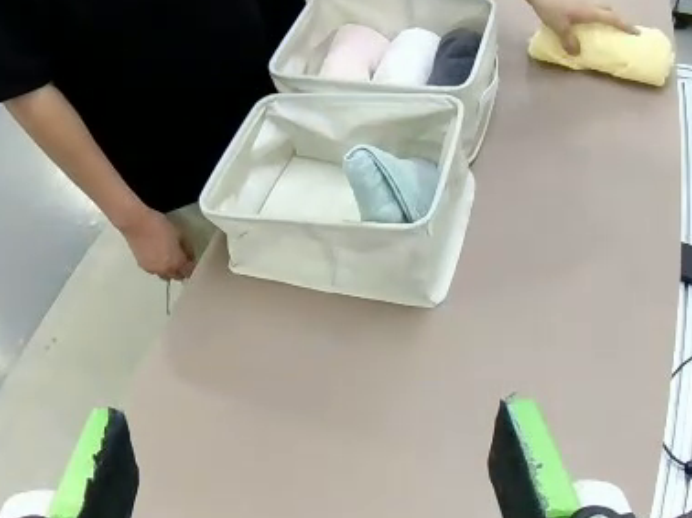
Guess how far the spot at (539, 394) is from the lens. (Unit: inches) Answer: 26.4 in.
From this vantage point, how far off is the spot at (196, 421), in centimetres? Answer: 71.5 cm.
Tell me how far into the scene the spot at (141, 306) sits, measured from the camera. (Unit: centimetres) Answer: 204.9 cm.
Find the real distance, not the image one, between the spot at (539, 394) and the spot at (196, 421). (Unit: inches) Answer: 14.9 in.
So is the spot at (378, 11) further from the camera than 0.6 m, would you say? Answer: Yes.
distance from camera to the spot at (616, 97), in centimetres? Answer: 92.8 cm.
